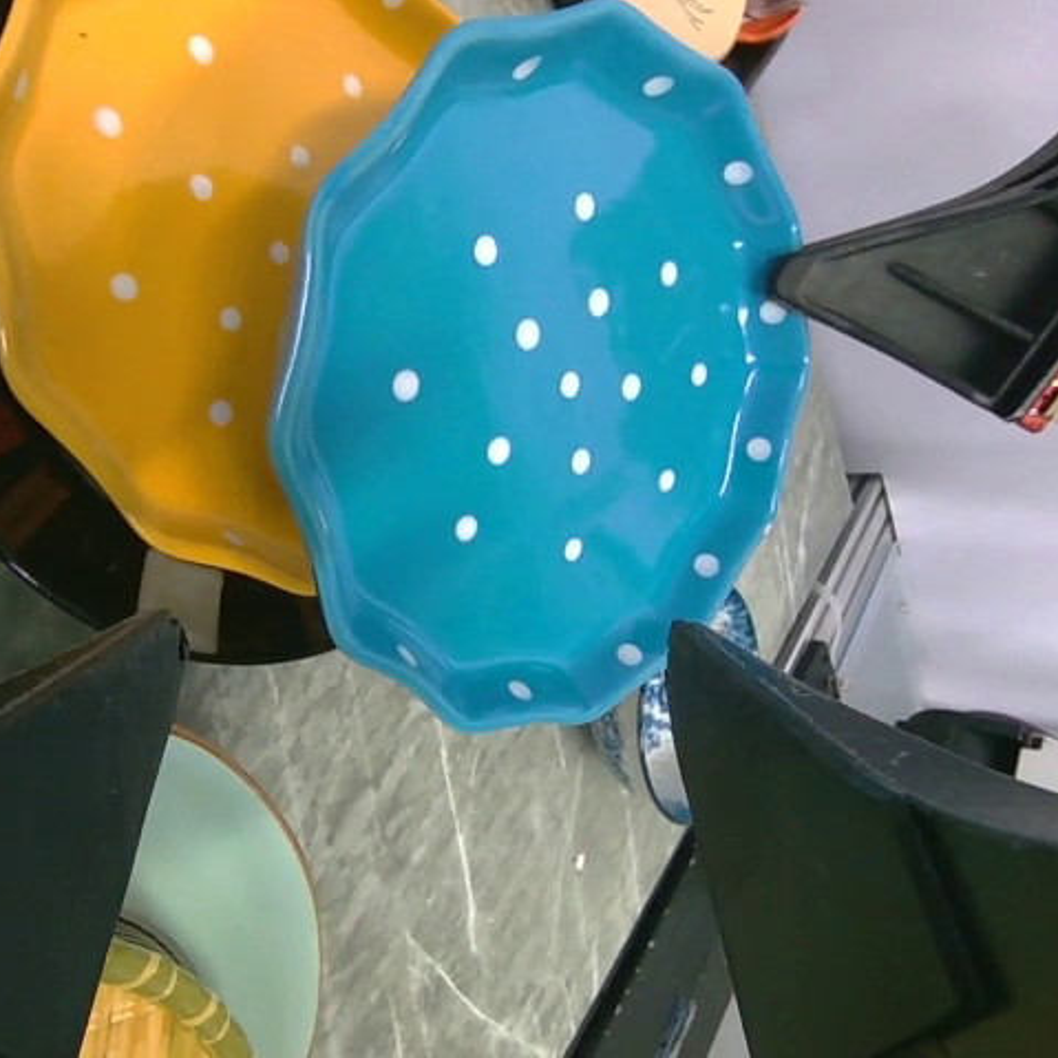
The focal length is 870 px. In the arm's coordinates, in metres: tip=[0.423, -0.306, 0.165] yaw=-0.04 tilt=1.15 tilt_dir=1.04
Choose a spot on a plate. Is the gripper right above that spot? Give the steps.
Plate: at (540, 389)
Going straight down, the gripper lands at: (70, 608)
Gap right in the image ≈ 0.089 m
Gap up in the image ≈ 0.064 m
Image right, in the arm's axes = (cos(yaw), sin(yaw)) = (cos(-0.04), sin(-0.04)) = (0.999, -0.040)
Image up, in the arm's axes = (-sin(yaw), cos(yaw)) = (0.040, 0.999)
Move = gap right × image right + gap up × image up = 0.089 × (0.999, -0.040) + 0.064 × (0.040, 0.999) = (0.091, 0.060) m
New position = tip + move = (0.423, -0.306) + (0.091, 0.060) = (0.514, -0.246) m
Length of the move = √(0.091² + 0.060²) = 0.109 m
Lined up (within 0.02 m)? 0.109 ≥ 0.02, so no
